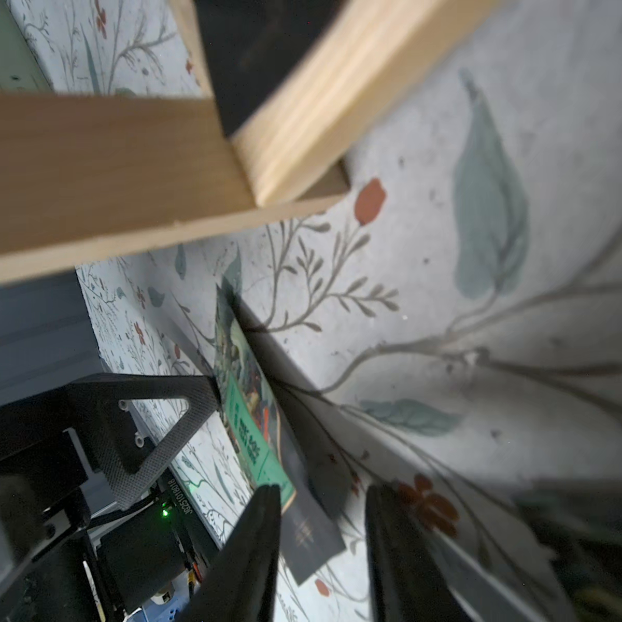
<question>Distance from the end of the fingers to the green label near <266, 471>, please. A rough figure will do. Don't use digits.</question>
<answer>Four centimetres</answer>
